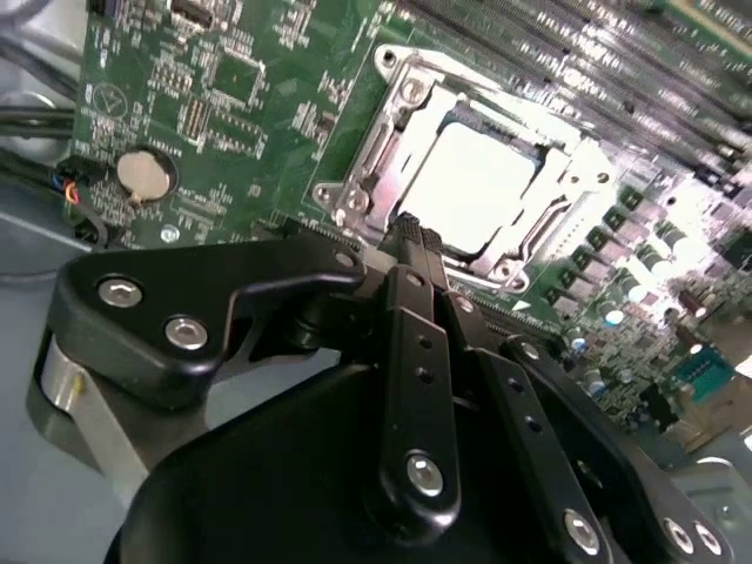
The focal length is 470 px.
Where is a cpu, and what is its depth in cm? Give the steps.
Pixel: (477, 189)
Edge pixels: (423, 164), (515, 217)
Size in the image = √((515 − 423)² + (217 − 164)²) = 106 px
True size ≈ 4.3 cm
Distance = focal length × true size ÷ size in the image = 470 × 4.3 ÷ 106 = 19.1 cm
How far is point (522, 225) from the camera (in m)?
0.185
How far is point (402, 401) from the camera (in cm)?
7.3
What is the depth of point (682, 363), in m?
0.230
